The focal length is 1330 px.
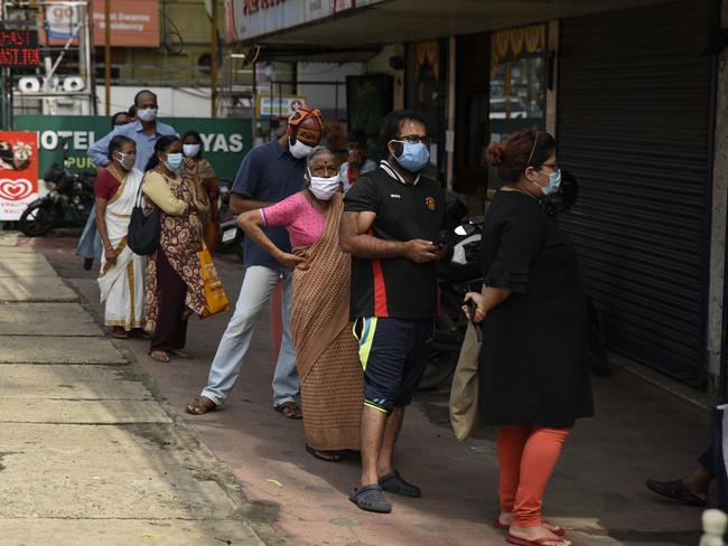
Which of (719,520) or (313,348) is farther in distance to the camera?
(313,348)

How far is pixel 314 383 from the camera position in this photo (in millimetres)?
6832

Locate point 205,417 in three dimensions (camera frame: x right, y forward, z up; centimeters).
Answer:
(-93, 775, -85)

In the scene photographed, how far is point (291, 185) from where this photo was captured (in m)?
7.77

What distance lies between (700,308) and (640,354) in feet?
3.15

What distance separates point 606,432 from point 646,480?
1089mm

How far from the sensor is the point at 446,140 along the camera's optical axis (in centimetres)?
1491

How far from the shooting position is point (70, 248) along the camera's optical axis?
1684cm

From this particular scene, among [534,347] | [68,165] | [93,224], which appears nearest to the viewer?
[534,347]

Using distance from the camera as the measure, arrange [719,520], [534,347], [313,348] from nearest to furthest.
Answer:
[719,520]
[534,347]
[313,348]

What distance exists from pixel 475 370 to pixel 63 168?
1378cm

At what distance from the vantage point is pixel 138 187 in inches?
404

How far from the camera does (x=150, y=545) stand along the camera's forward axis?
17.2 ft

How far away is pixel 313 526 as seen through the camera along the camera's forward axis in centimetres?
578

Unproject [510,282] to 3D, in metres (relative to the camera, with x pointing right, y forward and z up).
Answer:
(0.60, 5.48, -0.04)

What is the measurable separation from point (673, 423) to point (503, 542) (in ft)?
9.35

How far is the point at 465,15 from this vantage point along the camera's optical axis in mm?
11508

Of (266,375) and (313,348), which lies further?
(266,375)

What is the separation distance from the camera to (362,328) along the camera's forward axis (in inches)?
246

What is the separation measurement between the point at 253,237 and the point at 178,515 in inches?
72.1

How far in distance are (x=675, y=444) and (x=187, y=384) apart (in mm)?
3151

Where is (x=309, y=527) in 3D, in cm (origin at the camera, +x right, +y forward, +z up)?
(-24, 576, -111)

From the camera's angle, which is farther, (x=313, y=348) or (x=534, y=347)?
(x=313, y=348)
